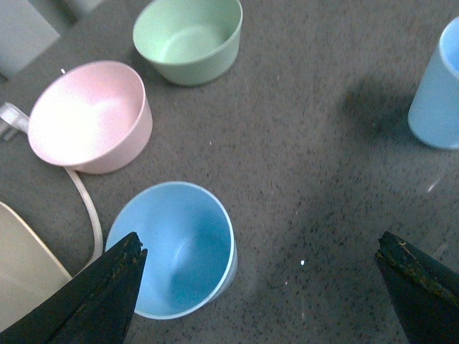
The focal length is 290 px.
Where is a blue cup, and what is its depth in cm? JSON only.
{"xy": [181, 222], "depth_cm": 22.4}
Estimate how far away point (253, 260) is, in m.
0.235
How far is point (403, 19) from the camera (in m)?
0.310
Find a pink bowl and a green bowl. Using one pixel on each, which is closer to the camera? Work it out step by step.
Pink bowl: pixel (91, 123), depth ~ 32.0 cm
Green bowl: pixel (187, 37), depth ~ 35.4 cm
Comparison: 32.0 < 35.4
Answer: pink bowl
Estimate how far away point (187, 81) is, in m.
0.310
